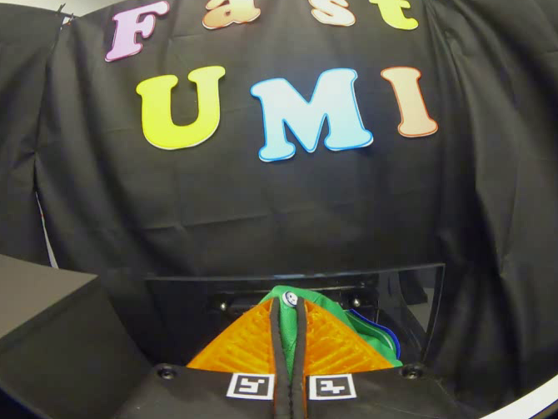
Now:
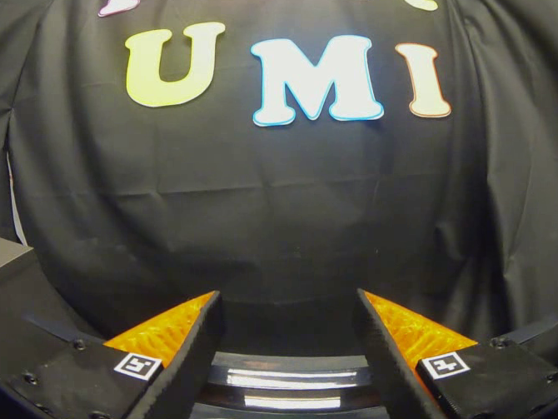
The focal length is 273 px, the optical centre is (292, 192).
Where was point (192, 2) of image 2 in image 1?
[191, 45]
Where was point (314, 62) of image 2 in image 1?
[307, 99]
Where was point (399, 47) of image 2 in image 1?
[384, 73]
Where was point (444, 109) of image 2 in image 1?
[430, 127]
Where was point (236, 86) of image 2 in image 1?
[240, 126]
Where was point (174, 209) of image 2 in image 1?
[198, 238]
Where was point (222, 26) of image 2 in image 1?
[222, 69]
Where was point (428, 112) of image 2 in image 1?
[416, 132]
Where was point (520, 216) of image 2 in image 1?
[509, 220]
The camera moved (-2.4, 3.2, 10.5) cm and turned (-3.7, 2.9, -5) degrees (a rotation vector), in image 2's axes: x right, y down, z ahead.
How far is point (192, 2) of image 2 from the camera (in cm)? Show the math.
Match in image 1: (191, 45)
Lens distortion: too large to triangulate
Estimated depth: about 63.7 cm
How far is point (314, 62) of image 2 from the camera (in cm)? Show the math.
Match in image 1: (307, 99)
Lens distortion: too large to triangulate
Estimated depth: about 68.5 cm
